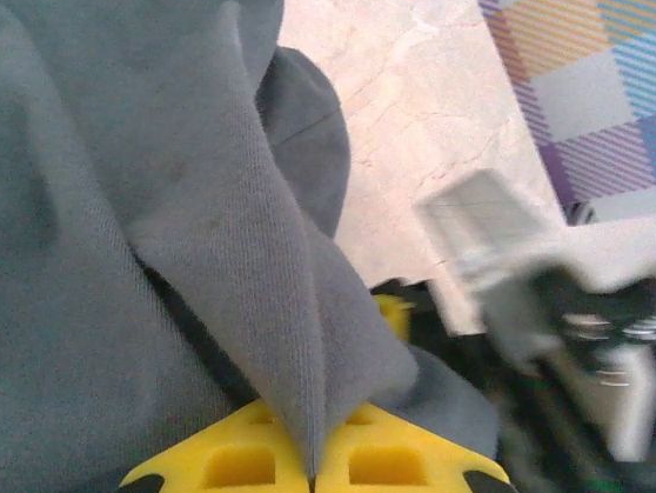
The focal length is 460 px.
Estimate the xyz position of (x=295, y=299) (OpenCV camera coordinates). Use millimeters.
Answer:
(-6, 9, 81)

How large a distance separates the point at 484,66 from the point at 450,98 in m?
0.081

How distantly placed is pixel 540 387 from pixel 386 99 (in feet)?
0.872

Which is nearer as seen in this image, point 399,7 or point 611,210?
point 399,7

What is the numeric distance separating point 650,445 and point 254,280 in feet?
0.453

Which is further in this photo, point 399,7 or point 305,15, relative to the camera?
point 399,7

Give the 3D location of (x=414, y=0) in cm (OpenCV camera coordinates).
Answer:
(7.5, -21.4, 40.4)

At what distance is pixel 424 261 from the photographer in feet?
1.225

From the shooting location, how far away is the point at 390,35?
37.6 centimetres

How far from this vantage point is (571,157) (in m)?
0.587

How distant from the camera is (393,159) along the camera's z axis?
0.362m

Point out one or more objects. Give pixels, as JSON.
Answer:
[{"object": "t-shirt", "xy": [80, 199]}]

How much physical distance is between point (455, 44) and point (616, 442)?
39.2 cm

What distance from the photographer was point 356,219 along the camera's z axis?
0.328 metres

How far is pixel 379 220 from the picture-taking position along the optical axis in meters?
0.344

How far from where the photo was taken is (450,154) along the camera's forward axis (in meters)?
0.414

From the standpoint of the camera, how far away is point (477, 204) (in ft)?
0.417

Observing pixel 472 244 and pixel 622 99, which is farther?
pixel 622 99
